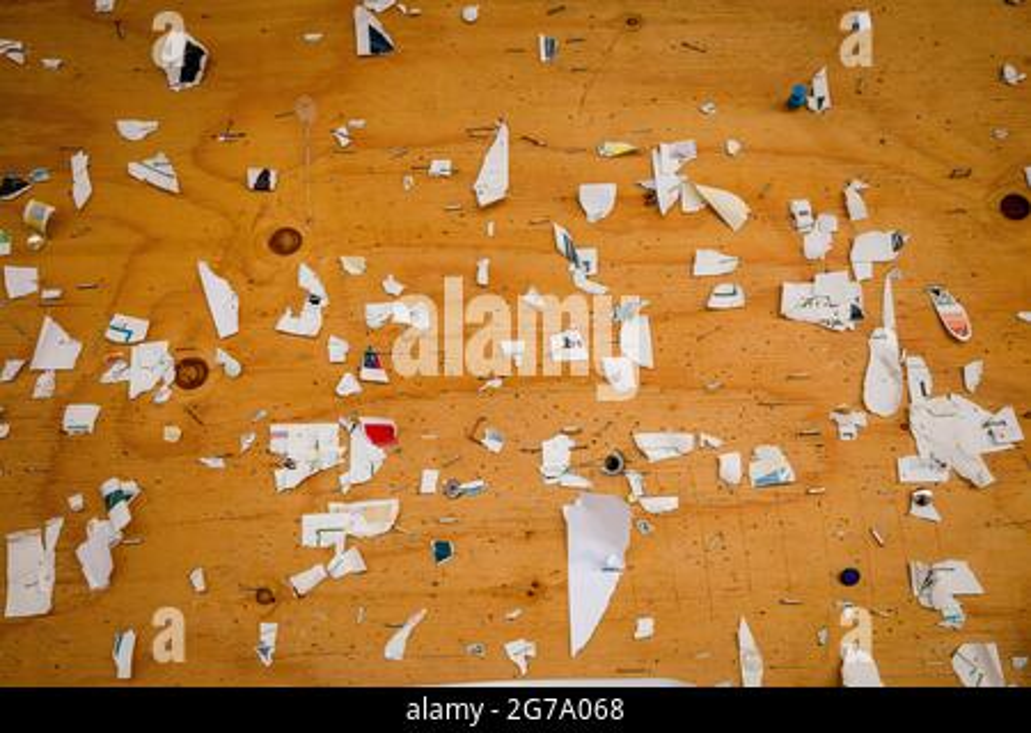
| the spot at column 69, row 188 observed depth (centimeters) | 92 |
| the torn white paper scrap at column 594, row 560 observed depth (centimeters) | 88 |
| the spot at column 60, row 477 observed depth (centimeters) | 89 |
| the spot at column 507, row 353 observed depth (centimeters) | 90 |
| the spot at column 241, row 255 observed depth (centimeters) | 92 |
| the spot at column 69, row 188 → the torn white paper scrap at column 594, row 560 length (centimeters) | 39 |
